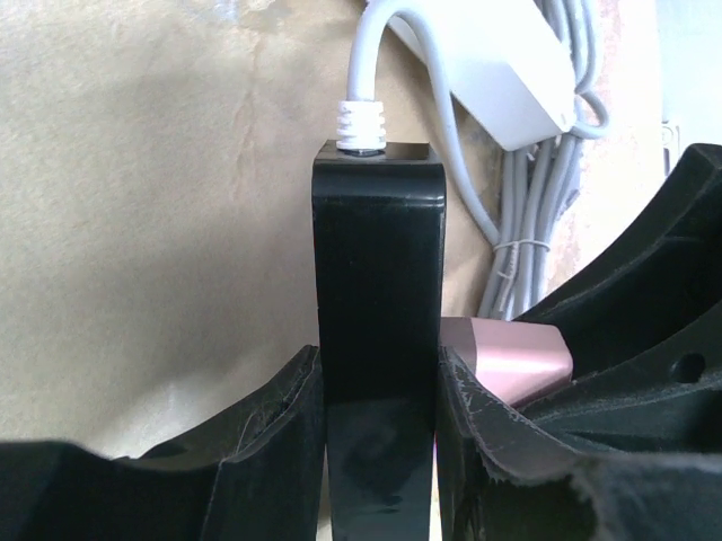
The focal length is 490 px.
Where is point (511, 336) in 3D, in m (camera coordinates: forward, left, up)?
(0.159, -0.051, -0.022)

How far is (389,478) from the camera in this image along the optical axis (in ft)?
0.463

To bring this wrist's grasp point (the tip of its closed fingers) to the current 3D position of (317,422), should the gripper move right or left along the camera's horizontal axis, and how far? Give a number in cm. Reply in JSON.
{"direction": "left", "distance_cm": 1.7}

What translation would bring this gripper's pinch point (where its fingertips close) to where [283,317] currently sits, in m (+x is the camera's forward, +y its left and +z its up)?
(0.038, 0.036, 0.009)

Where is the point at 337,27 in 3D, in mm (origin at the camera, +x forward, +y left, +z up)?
(195, 9, 97)

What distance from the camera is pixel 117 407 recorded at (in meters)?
0.149

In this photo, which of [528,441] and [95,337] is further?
[95,337]

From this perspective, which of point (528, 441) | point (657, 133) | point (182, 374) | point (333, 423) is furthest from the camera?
point (657, 133)

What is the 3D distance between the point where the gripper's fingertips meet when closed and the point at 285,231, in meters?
0.065

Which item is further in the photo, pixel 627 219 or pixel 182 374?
pixel 627 219

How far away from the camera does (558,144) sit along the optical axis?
26.3 centimetres

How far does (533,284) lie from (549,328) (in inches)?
3.89

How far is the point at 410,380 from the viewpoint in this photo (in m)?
0.129

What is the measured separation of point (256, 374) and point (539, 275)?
6.31 inches

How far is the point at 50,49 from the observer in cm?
13.3

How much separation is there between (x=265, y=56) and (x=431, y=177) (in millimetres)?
96

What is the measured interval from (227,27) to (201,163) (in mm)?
47

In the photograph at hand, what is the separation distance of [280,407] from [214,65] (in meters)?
0.119

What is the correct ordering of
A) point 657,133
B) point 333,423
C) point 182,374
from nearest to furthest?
point 333,423 < point 182,374 < point 657,133

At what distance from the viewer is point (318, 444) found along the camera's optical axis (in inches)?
4.80

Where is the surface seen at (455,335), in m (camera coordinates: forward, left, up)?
(0.158, -0.031, -0.021)

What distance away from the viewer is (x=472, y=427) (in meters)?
0.082

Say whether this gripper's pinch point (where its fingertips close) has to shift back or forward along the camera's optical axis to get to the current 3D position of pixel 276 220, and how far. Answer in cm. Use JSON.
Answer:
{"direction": "forward", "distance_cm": 3.3}

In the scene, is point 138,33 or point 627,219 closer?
point 138,33

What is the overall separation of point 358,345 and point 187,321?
0.216 ft

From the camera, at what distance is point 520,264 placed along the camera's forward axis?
259 millimetres

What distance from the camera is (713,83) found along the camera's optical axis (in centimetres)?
47.5
